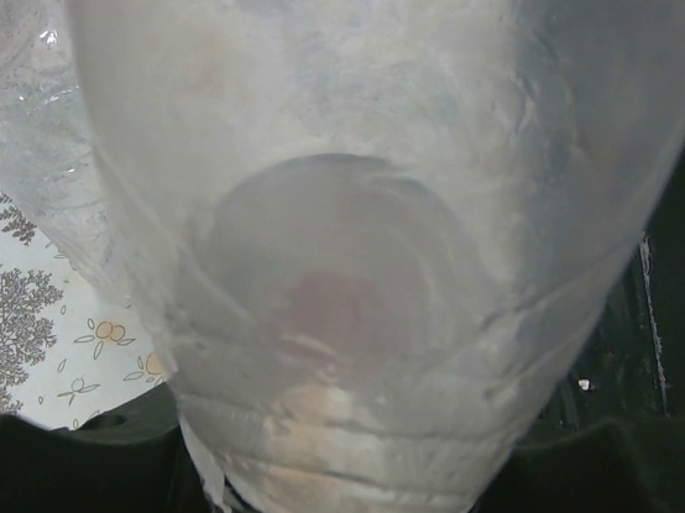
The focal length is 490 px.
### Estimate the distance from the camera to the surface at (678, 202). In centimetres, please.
31.3

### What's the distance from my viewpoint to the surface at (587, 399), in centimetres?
25.5

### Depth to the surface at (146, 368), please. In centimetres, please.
25.3

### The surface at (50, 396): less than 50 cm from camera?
Yes

